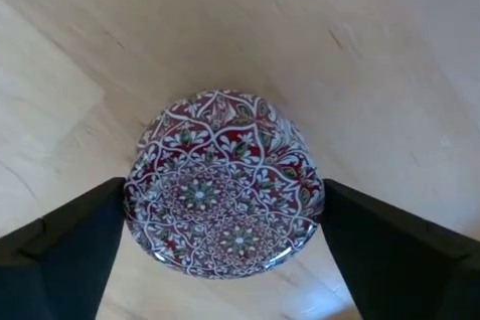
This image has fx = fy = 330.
How far into the scene is the patterned round dish, counting from the camera? Give it in mm.
93 mm.

How wide must the gripper open to fit around the patterned round dish? Give it in mm.
57 mm.

